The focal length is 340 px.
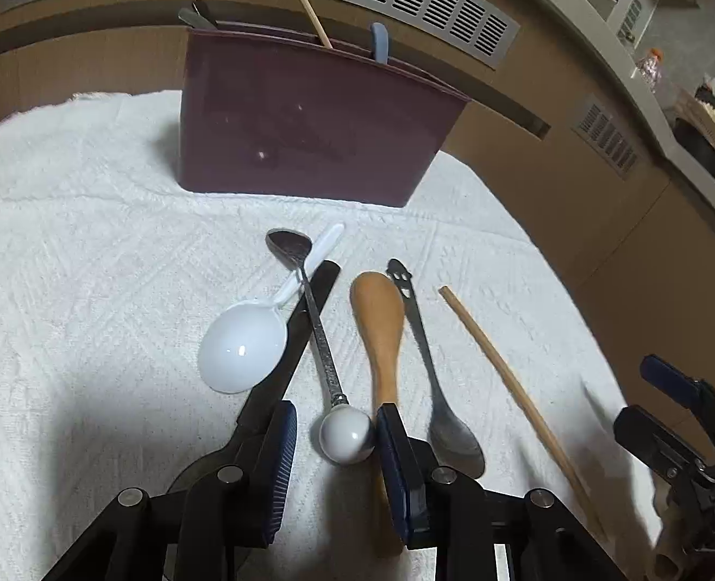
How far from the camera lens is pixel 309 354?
0.477 ft

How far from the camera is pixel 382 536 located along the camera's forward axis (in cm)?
10.0

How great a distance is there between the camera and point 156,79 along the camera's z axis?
0.818ft

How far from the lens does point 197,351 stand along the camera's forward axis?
12.6 centimetres

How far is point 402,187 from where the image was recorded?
25.1 centimetres

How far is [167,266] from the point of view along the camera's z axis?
147 millimetres

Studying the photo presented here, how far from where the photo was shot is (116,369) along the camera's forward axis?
10.5 centimetres

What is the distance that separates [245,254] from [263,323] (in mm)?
55

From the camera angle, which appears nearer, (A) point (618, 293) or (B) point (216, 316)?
(B) point (216, 316)

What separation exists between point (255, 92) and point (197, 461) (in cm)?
18.0

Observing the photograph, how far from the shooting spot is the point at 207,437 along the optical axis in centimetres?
10.4

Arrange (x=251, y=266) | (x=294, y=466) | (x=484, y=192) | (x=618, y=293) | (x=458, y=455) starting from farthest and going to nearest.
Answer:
(x=618, y=293) > (x=484, y=192) > (x=251, y=266) > (x=458, y=455) > (x=294, y=466)

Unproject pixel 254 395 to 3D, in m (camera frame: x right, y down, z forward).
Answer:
(-0.040, 0.041, 0.121)

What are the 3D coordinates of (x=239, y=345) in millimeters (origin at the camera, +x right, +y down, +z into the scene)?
(-47, 22, 126)

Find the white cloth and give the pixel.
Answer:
(58, 280)

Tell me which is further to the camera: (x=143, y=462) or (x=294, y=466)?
(x=294, y=466)

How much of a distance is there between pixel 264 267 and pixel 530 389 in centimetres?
17.6

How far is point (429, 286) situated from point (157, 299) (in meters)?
0.16

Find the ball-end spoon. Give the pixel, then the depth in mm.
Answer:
[346,437], 109 mm
